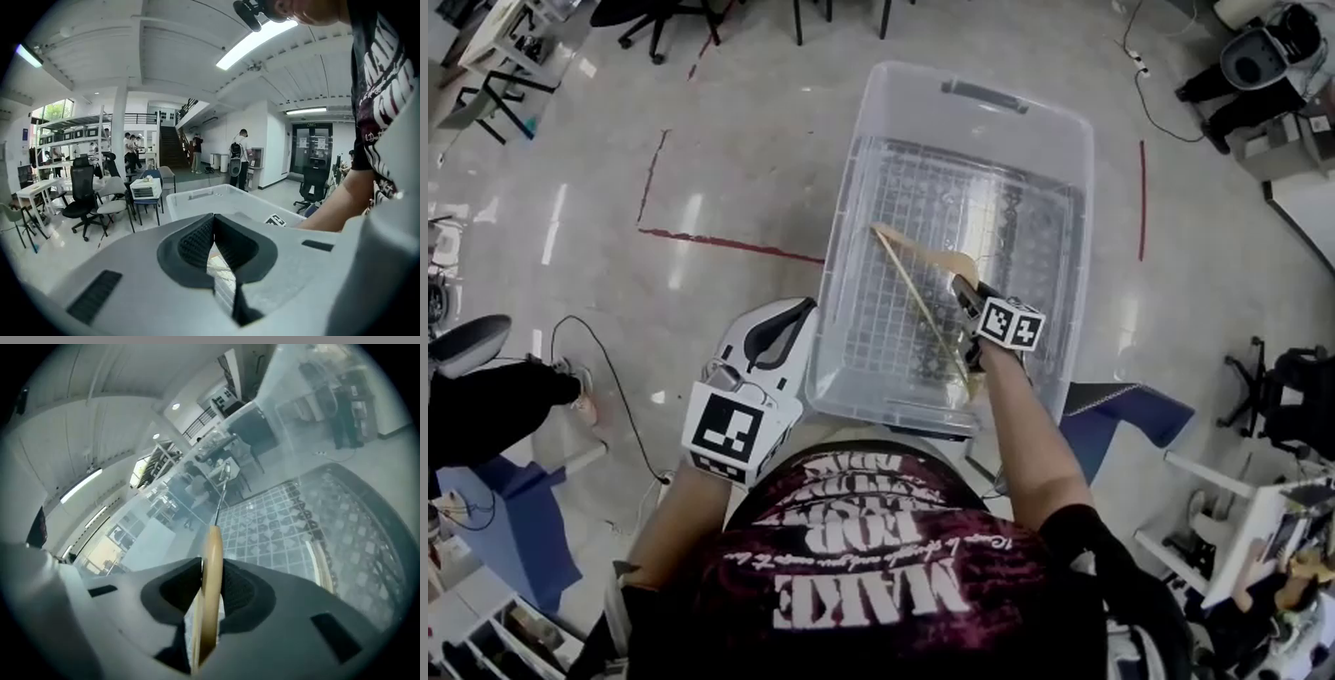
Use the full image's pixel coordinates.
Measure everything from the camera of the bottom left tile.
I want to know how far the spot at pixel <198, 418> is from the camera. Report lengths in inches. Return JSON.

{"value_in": 208.1}

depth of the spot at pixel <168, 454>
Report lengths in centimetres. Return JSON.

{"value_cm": 186.2}

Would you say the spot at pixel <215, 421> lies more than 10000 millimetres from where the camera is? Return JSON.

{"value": false}

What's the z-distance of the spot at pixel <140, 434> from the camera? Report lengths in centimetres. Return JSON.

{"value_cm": 207.5}

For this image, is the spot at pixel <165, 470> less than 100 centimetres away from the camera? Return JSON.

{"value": false}

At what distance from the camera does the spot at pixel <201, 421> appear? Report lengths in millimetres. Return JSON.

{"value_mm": 5378}

